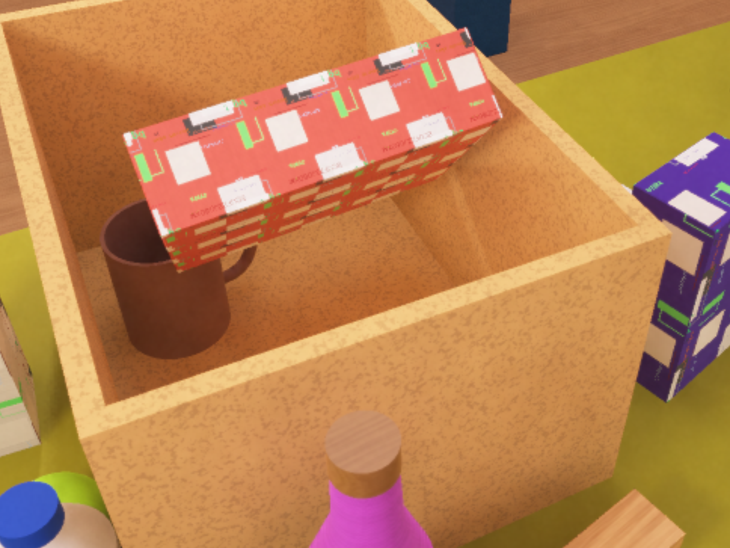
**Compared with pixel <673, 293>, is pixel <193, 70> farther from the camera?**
Yes

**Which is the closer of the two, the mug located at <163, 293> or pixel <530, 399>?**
pixel <530, 399>

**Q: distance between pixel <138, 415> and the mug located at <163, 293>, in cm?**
27.6

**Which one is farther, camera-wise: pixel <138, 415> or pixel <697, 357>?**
pixel <697, 357>

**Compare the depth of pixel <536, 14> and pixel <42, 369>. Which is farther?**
pixel <536, 14>

